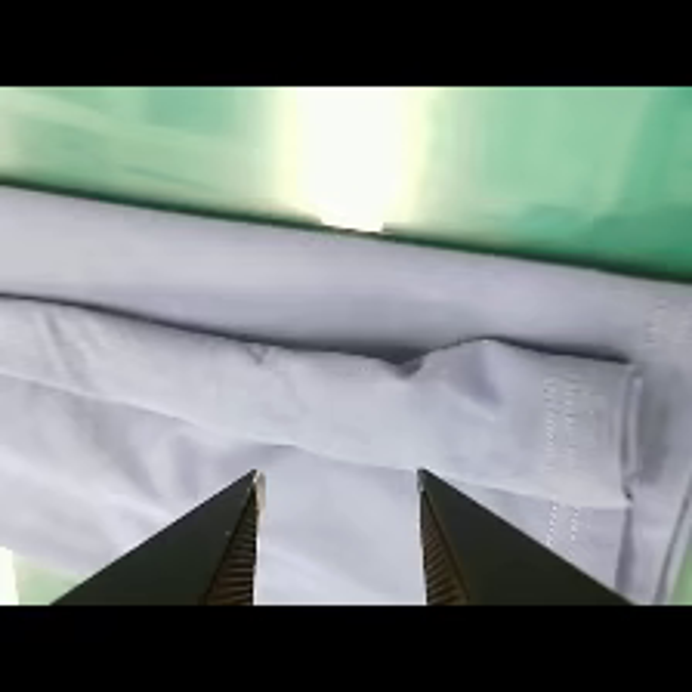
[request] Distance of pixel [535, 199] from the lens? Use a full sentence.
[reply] The range from the camera to pixel [535, 199] is 8.0 in.
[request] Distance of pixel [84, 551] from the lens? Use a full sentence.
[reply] The range from the camera to pixel [84, 551] is 13.8 in.
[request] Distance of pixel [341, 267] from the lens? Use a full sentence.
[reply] The range from the camera to pixel [341, 267] is 9.2 in.
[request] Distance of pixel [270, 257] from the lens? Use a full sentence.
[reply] The range from the camera to pixel [270, 257] is 9.5 in.
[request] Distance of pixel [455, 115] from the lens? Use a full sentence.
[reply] The range from the camera to pixel [455, 115] is 8.0 in.
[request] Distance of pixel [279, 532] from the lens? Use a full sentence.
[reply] The range from the camera to pixel [279, 532] is 11.5 in.
